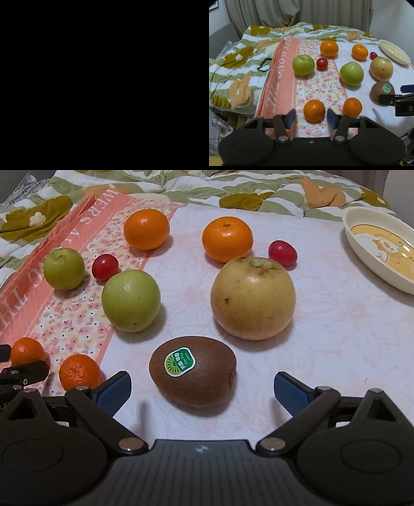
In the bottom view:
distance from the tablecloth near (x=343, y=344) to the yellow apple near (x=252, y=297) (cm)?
It comes to 10.9 centimetres.
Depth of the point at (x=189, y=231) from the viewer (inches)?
About 12.2 inches from the camera.
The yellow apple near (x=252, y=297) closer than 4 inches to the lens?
No
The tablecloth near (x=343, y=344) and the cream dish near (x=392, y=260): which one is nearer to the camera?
The tablecloth is the nearer one.
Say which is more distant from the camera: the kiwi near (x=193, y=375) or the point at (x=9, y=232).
The farther one is the point at (x=9, y=232).
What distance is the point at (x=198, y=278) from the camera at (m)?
It's about 0.256 metres away.
